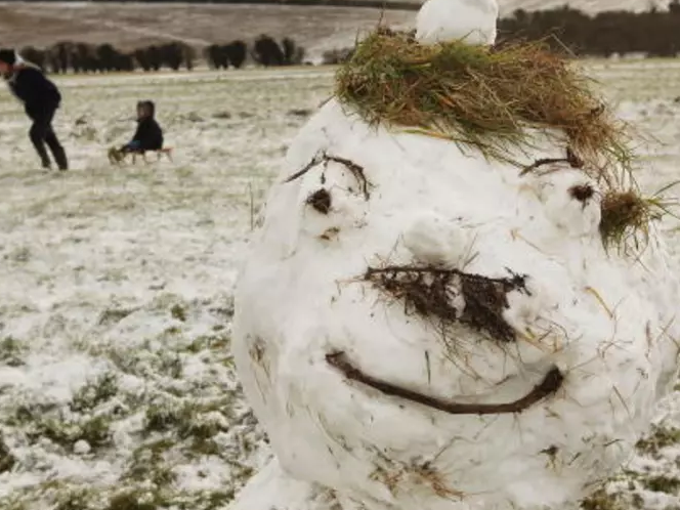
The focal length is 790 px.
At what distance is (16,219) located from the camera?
355 inches

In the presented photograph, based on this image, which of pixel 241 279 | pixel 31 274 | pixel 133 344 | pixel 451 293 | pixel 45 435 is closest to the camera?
pixel 451 293

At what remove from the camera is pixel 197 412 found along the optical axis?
489 cm

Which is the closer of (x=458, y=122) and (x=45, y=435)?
(x=458, y=122)

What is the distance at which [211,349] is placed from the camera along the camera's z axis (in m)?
5.71

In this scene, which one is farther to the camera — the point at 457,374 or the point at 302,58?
the point at 302,58

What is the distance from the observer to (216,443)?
4.59 meters

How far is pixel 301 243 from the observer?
2133mm

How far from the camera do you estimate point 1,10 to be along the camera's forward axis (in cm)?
3324

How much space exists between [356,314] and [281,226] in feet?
1.52

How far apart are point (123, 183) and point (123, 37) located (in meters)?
23.7

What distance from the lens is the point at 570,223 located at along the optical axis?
6.58 feet

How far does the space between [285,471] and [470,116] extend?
1237mm

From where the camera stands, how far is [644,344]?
6.72 ft

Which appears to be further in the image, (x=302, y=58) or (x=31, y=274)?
(x=302, y=58)

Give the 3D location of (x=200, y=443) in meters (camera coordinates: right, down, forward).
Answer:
(-0.82, 1.10, 4.60)

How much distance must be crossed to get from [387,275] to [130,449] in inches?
124

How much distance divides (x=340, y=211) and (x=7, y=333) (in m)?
4.84

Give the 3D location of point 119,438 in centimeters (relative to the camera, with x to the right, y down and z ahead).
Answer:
(-130, 108, 464)

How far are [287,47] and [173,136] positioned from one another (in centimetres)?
1727

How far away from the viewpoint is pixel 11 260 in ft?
25.3

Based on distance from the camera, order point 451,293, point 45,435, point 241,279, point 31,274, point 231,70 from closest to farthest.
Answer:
point 451,293
point 241,279
point 45,435
point 31,274
point 231,70

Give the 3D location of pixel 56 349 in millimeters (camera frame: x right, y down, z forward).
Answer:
(-2072, 693, 5764)
